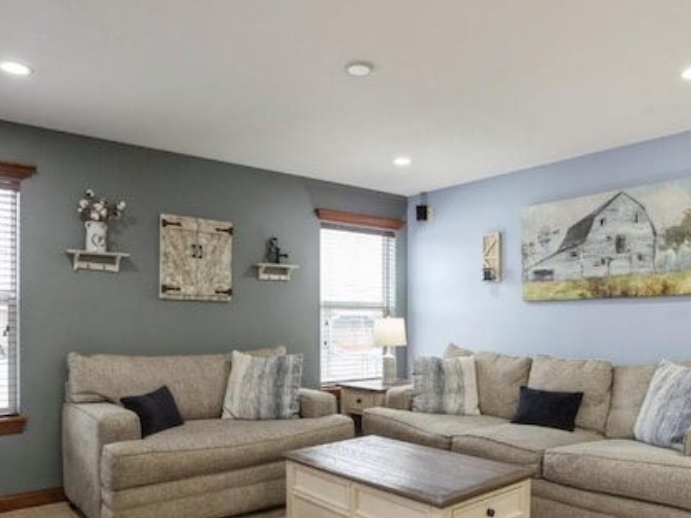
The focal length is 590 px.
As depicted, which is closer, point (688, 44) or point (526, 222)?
point (688, 44)

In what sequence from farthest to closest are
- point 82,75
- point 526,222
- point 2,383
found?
point 526,222, point 2,383, point 82,75

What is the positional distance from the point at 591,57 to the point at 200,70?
6.28 ft

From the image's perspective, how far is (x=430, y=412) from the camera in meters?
4.23

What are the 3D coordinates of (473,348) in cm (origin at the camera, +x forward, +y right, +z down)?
(515, 116, 81)

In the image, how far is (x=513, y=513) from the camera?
2516 mm

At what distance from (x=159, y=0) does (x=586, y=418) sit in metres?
3.32

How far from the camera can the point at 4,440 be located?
3776 millimetres

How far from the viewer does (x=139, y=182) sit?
4.43m

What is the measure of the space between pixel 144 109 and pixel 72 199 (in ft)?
3.13

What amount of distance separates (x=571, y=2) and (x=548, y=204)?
2.45 metres

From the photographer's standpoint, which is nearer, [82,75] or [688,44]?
[688,44]

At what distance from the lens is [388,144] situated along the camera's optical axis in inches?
167

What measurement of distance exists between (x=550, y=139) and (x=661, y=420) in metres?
2.01

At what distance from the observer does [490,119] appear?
3695mm

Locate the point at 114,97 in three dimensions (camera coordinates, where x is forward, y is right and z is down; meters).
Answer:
(3.48, -1.29, -0.89)

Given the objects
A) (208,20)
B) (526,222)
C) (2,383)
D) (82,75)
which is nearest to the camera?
(208,20)

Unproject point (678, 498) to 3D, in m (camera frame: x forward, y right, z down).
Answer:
(2.54, 1.55, 1.12)

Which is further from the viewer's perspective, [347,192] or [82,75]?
[347,192]

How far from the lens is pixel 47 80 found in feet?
10.7

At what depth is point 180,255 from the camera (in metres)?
4.55

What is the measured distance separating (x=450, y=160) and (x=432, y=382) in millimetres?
1738

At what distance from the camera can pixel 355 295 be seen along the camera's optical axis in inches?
220
